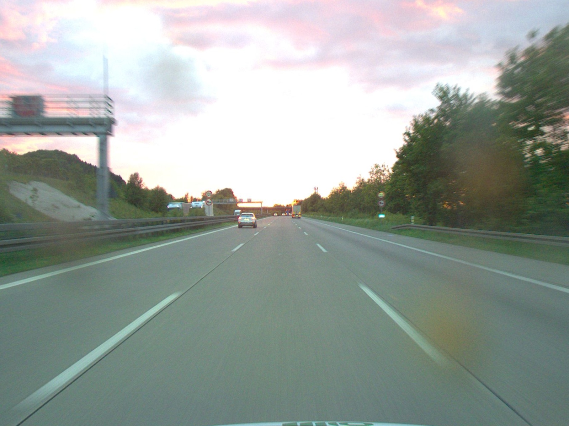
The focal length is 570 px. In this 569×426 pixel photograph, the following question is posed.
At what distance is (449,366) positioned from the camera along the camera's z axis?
5.82 m

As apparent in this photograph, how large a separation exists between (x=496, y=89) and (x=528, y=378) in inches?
1031

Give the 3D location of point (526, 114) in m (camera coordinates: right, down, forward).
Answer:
(11.25, -4.38, 26.36)

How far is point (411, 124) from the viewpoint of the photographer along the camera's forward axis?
175 ft

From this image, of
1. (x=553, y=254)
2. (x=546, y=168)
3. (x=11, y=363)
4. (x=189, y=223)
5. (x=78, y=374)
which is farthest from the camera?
(x=189, y=223)

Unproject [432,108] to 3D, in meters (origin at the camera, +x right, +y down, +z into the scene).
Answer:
(12.47, -8.39, 48.10)

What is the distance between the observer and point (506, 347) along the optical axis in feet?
21.9

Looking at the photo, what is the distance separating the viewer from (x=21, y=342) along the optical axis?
692 centimetres

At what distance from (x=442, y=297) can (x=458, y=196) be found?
3875 cm

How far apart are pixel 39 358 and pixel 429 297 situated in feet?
22.6

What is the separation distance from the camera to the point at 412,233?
4004 cm

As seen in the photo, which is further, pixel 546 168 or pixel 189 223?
pixel 189 223

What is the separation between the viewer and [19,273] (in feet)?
48.1

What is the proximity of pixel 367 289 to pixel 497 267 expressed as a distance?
662 cm

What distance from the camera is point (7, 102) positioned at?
91.2 ft

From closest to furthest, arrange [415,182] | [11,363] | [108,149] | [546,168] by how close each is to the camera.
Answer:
[11,363] < [108,149] < [546,168] < [415,182]

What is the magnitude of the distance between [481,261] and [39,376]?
614 inches

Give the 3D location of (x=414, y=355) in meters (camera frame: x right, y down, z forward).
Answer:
(1.43, 1.49, 6.26)

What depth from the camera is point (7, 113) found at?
91.1ft

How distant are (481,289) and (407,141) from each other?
144ft

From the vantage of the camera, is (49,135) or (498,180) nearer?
(49,135)

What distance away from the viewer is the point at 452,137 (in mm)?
45826

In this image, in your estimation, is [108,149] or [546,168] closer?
[108,149]
